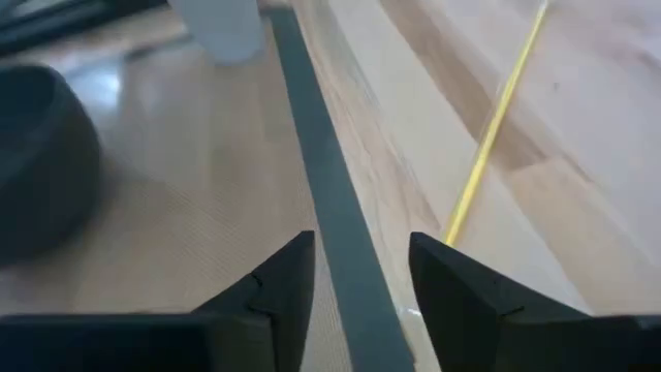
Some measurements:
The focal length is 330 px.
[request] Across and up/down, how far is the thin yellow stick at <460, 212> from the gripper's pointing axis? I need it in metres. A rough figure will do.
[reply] The gripper should go 0.06 metres to the right and 0.02 metres down.
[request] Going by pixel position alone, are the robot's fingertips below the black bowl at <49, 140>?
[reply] Yes.
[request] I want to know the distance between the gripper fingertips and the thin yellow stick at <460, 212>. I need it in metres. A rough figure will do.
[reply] Roughly 0.10 metres.
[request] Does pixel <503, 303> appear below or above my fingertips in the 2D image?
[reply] Pixel <503, 303> appears below the fingertips in the 2D image.
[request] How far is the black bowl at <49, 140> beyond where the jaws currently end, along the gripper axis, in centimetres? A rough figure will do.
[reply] It's 8 centimetres.
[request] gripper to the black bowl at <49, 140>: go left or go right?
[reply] Left, I think.
